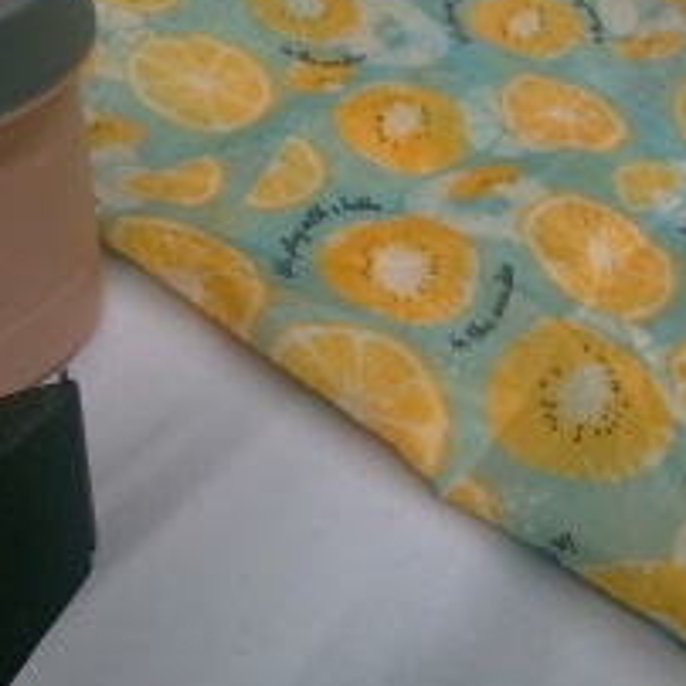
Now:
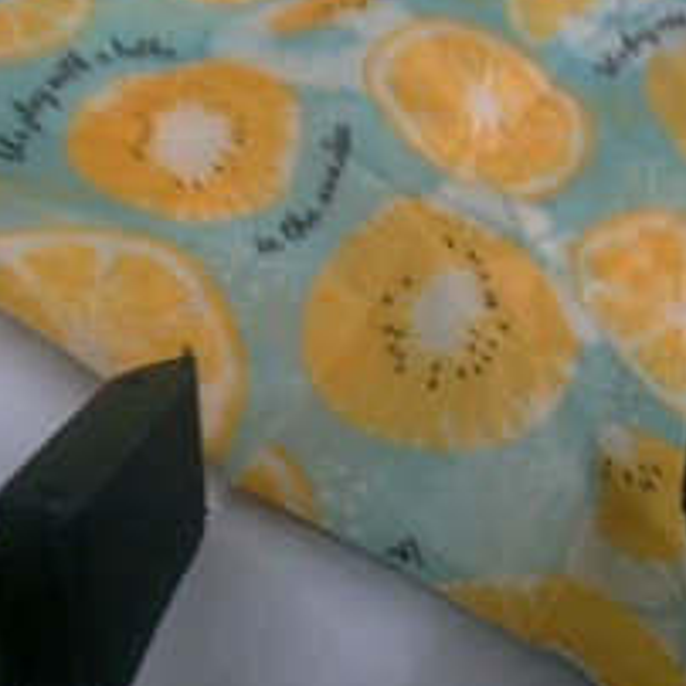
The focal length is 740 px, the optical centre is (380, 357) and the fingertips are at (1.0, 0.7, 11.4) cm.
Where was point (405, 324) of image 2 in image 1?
[557, 400]
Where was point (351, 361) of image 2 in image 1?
[520, 421]
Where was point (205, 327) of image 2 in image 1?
[426, 392]
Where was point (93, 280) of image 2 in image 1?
[354, 357]
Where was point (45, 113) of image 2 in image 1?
[300, 246]
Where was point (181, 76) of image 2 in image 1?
[389, 225]
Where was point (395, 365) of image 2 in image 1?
[551, 425]
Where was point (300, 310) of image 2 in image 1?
[484, 386]
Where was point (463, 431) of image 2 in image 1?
[600, 469]
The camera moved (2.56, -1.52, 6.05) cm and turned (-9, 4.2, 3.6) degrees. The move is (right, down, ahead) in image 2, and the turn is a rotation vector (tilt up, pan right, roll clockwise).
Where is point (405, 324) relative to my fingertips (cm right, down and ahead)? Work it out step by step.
In image 1: (557, 400)
Lens distortion: small
With the camera's turn undone = (557, 400) rotated by (9, -4.2, -3.6) degrees = (500, 274)
Disparity in x = 500 - 405 = 95 px
Pixels from centre = 500 - 380 = 120 px
Depth = (focal length · move right - pixels from centre · move ahead) / disparity = (740 · 2.56 - 120 · 6.05) / 95 = (1894.4 - 726) / 95 = 1168.4 / 95 = 12.3 cm
Right of the camera = (x - centre x) · depth / focal length = (405 - 380) · 12.3 / 740 = 0.4 cm
Down from the camera = (y - centre y) · depth / focal length = (324 - 357) · 12.3 / 740 = -0.5 cm
From the fingertips = (right, down, depth) - fingertips = (0.4, -0.5, 12.3) - (1.0, 0.7, 11.4) = (-0.6, -1.2, 0.9) cm
Would the fingertips close on that exact spot? maybe
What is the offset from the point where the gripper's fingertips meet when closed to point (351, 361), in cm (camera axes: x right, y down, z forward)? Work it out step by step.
In image 1: (520, 421)
Lens distortion: small
With the camera's turn undone = (520, 421) rotated by (9, -4.2, -3.6) degrees = (464, 297)
Disparity in x = 464 - 351 = 113 px
Pixels from centre = 464 - 380 = 84 px
Depth = (focal length · move right - pixels from centre · move ahead) / disparity = (740 · 2.56 - 84 · 6.05) / 113 = (1894.4 - 508.2) / 113 = 1386.2 / 113 = 12.3 cm
Right of the camera = (x - centre x) · depth / focal length = (351 - 380) · 12.3 / 740 = -0.5 cm
Down from the camera = (y - centre y) · depth / focal length = (361 - 357) · 12.3 / 740 = 0.1 cm
From the fingertips = (right, down, depth) - fingertips = (-0.5, 0.1, 12.3) - (1.0, 0.7, 11.4) = (-1.5, -0.6, 0.9) cm
Would the fingertips close on that exact spot? maybe
